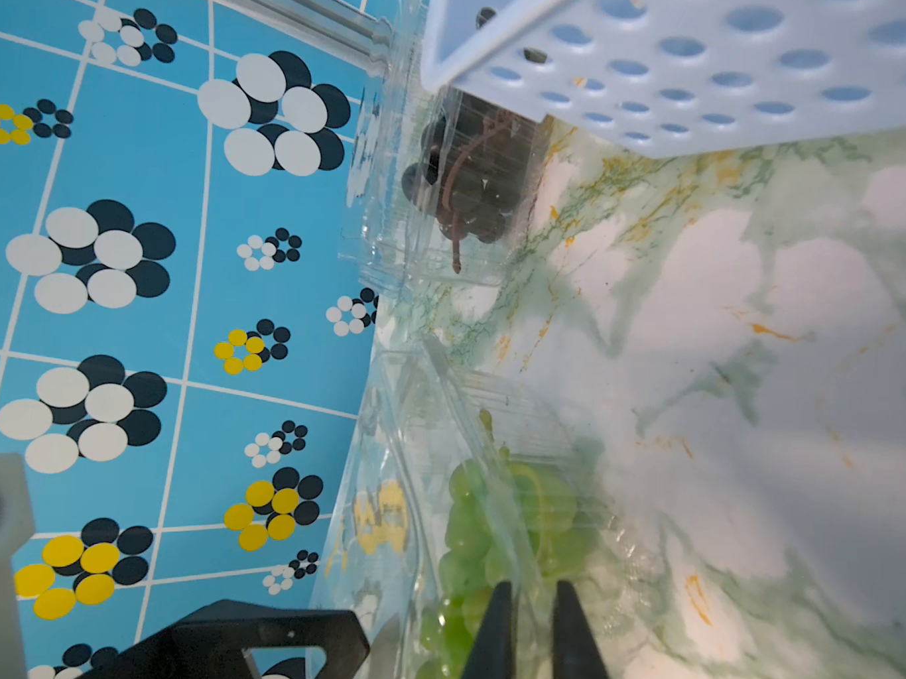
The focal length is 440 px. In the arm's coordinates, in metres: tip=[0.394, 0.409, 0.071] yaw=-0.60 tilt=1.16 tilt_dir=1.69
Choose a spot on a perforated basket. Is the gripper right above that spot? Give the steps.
Perforated basket: pixel (684, 59)
Where the gripper would land: (700, 582)
Offset right in the picture ≈ 0.048 m, ignoring height (the point only appears left of the landing spot because of the viewpoint)
Offset up in the picture ≈ 0.100 m
Picture right, in the arm's axes = (cos(yaw), sin(yaw)) = (cos(-0.60), sin(-0.60)) = (0.825, -0.565)
Picture up, in the arm's axes = (-sin(yaw), cos(yaw)) = (0.565, 0.825)
Move = offset right × picture right + offset up × picture up = 0.048 × (0.825, -0.565) + 0.100 × (0.565, 0.825) = (0.096, 0.055) m
Target = tip + move = (0.394, 0.409) + (0.096, 0.055) = (0.490, 0.464) m
Distance to move = √(0.096² + 0.055²) = 0.111 m
Lined up (within 0.02 m)? 0.111 ≥ 0.02, so no
